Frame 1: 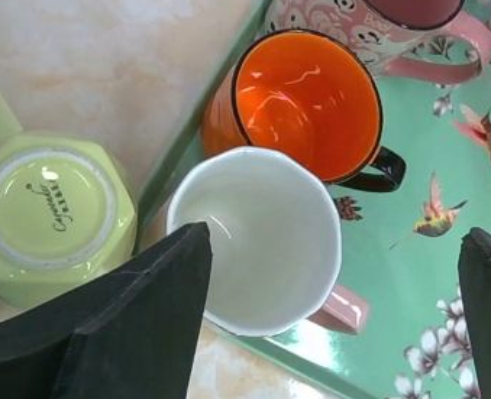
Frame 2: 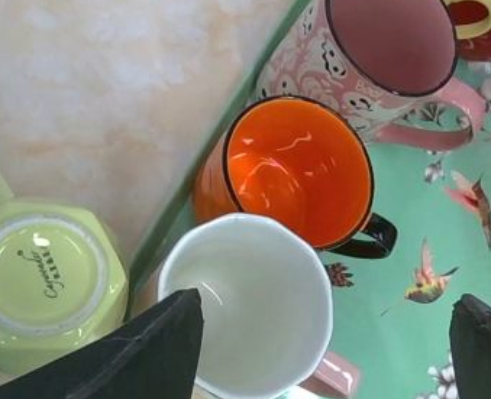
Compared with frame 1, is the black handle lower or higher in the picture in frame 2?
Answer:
Lower
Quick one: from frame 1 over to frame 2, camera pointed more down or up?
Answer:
Up
